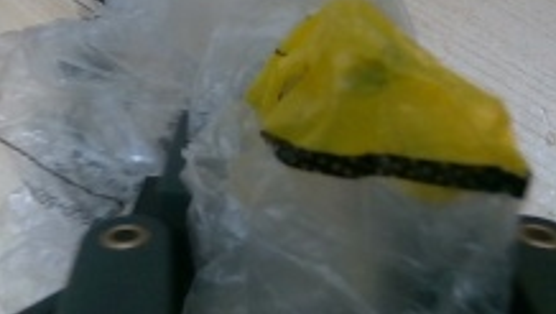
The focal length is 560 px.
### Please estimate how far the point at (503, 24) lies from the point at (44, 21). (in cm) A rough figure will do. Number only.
11

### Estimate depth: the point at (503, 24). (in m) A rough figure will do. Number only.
0.13

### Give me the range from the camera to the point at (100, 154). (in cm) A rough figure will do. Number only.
9

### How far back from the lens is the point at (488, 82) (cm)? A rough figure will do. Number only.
12

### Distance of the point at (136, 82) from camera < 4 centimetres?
No.

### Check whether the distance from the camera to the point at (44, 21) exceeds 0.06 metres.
Yes.

